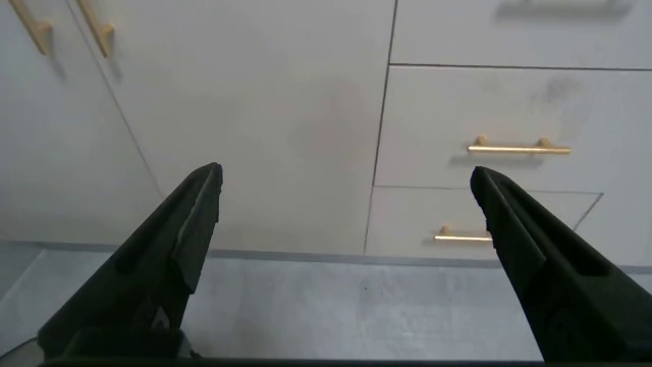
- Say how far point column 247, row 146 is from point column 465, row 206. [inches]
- The actual distance between point column 247, row 146 and point column 465, row 206 is close to 15.2 in.
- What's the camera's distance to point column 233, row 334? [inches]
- Seen from the camera, point column 233, row 334 lies at a depth of 26.6 in.
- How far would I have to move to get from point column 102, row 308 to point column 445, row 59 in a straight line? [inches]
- Point column 102, row 308 and point column 445, row 59 sit about 16.8 in from each other.
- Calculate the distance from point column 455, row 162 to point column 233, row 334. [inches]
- The vector from point column 455, row 162 to point column 233, row 334 has a length of 21.3 in.
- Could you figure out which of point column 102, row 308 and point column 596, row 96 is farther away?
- Between point column 596, row 96 and point column 102, row 308, the one that lies farther from the camera is point column 596, row 96.
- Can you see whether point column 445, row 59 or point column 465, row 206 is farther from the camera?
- From the camera's viewpoint, the farther of point column 445, row 59 and point column 465, row 206 is point column 465, row 206.
